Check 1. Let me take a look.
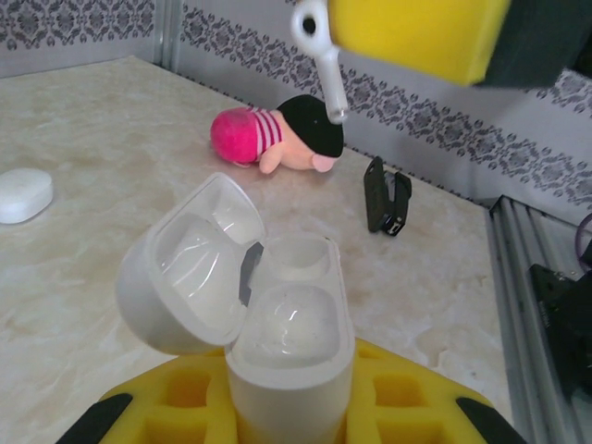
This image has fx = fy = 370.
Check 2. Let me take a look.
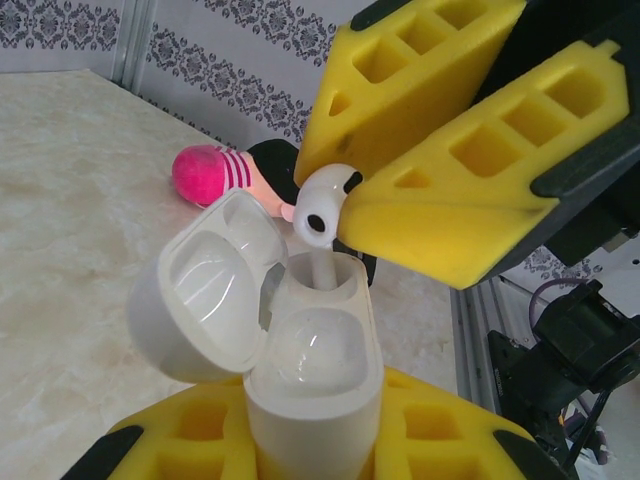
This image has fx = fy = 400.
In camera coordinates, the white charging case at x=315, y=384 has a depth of 59 millimetres.
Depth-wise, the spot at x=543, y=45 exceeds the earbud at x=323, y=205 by 23 millimetres.
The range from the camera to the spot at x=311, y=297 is 81 millimetres.
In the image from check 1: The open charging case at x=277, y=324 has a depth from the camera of 66 millimetres.
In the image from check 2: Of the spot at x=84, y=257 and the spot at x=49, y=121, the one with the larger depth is the spot at x=49, y=121.
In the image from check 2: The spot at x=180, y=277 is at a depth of 61 millimetres.
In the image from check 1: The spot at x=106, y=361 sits 243 millimetres from the camera.
